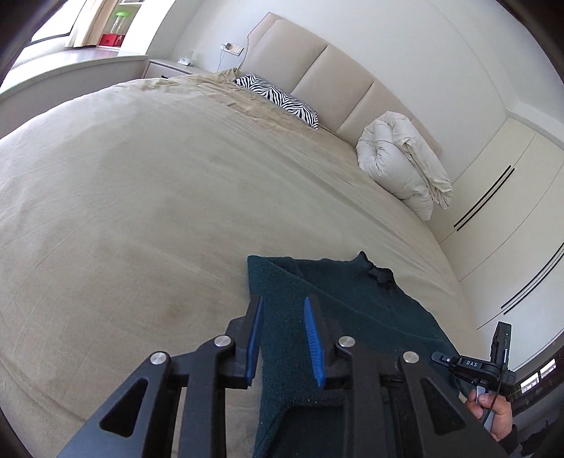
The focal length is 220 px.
- The spot at (328, 203) or the spot at (321, 177), farther from camera?
- The spot at (321, 177).
- The spot at (415, 204) or the spot at (440, 128), farther from camera?
- The spot at (440, 128).
- The spot at (302, 101) or the spot at (114, 354), farther from camera?
- The spot at (302, 101).
